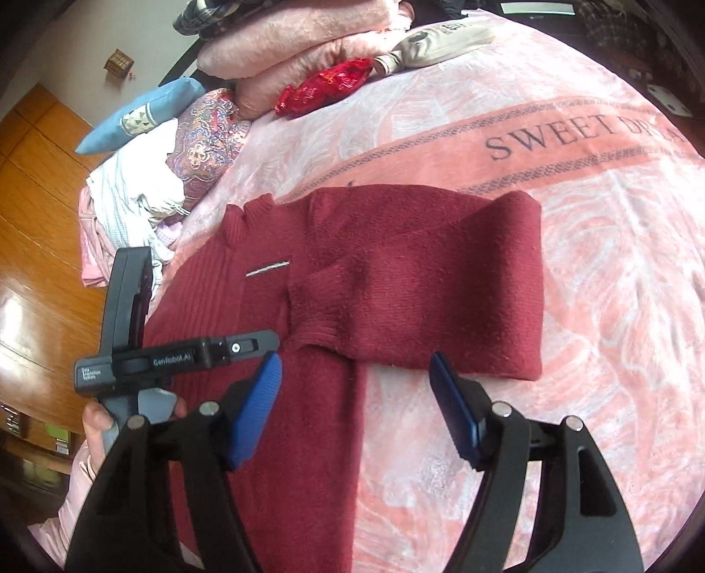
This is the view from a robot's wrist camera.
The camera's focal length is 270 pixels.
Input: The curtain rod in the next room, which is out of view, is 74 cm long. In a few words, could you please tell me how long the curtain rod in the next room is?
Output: 74 cm long
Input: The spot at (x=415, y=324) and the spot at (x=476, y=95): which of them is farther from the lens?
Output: The farther one is the spot at (x=476, y=95).
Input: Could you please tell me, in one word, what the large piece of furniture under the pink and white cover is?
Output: Bed
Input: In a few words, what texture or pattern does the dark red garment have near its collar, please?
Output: Ribbed vertical lines
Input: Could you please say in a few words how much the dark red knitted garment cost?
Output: Can't tell from the photo
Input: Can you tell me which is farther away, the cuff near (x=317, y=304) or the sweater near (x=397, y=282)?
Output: The cuff is the farther one.
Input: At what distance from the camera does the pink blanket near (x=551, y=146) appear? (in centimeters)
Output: Roughly 20.2cm from the viewpoint.
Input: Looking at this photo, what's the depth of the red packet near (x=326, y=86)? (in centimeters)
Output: Its depth is about 48.0cm.
